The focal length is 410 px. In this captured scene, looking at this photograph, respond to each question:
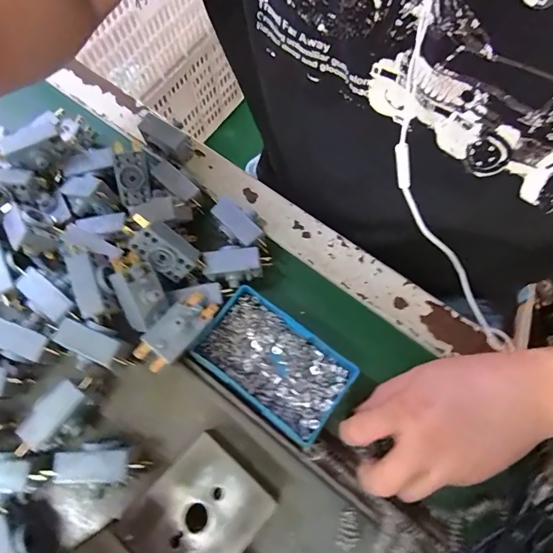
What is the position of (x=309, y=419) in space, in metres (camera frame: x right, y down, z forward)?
(0.025, 0.109, 0.309)

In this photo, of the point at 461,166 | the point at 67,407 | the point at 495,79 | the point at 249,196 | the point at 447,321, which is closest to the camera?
the point at 495,79

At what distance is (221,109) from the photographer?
1.204 m

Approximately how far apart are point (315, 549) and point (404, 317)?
18.0 centimetres

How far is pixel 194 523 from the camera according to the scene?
10.08 inches

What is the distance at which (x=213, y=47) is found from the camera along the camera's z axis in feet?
3.423

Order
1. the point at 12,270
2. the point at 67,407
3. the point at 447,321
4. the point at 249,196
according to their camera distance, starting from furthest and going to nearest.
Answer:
the point at 249,196 → the point at 447,321 → the point at 12,270 → the point at 67,407

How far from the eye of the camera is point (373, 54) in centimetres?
23.5

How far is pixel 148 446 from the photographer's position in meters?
0.293

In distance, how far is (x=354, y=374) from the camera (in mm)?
311

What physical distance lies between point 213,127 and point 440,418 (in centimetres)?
113.0

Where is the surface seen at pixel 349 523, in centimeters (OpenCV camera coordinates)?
(4.8, 16.2, 26.8)

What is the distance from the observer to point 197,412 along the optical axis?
0.983 feet

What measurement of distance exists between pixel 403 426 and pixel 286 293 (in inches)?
5.57

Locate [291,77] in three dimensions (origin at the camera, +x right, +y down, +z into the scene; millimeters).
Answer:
(11, -144, 294)

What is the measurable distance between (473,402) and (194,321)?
198 millimetres

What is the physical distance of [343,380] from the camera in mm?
321

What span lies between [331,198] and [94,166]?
0.710ft

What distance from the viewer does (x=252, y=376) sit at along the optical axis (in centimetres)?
32.6

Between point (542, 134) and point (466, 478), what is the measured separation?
21.0 centimetres

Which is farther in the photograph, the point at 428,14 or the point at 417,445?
the point at 417,445

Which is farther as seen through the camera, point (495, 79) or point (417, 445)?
point (417, 445)

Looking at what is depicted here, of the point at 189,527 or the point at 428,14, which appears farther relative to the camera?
the point at 189,527
